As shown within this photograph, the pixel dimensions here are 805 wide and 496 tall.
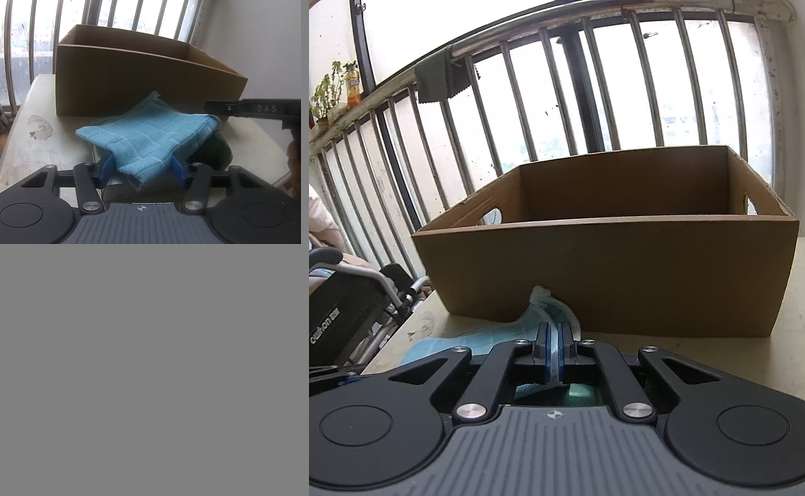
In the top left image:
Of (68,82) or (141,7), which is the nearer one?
(68,82)

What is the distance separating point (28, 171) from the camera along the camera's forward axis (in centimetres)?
16.8

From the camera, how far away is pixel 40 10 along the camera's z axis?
1.788ft

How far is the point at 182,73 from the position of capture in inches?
11.21

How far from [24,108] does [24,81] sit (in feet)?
2.227

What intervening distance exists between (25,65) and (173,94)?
31.95 inches

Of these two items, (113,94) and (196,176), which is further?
(113,94)

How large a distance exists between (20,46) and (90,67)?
71.6 centimetres

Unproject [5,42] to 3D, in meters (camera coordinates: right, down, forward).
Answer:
(-0.719, -0.385, 0.547)

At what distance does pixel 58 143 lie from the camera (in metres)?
0.226

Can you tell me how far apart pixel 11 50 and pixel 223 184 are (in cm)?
97.5

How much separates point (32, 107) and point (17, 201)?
27.3cm

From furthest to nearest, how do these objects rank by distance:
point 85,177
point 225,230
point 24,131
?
point 24,131 > point 85,177 > point 225,230

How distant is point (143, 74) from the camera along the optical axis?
0.273 metres

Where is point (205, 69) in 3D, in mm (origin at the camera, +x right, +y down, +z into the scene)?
(100, -94, 287)

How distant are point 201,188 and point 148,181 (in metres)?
0.059

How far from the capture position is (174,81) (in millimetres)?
293

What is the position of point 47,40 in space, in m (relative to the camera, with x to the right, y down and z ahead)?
(-0.503, -0.396, 0.658)

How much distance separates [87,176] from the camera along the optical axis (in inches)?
3.37

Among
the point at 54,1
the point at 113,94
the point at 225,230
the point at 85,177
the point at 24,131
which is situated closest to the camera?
the point at 225,230

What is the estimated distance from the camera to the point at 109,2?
26.25 inches

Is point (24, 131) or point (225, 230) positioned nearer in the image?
point (225, 230)

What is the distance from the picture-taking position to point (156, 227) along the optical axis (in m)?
0.051
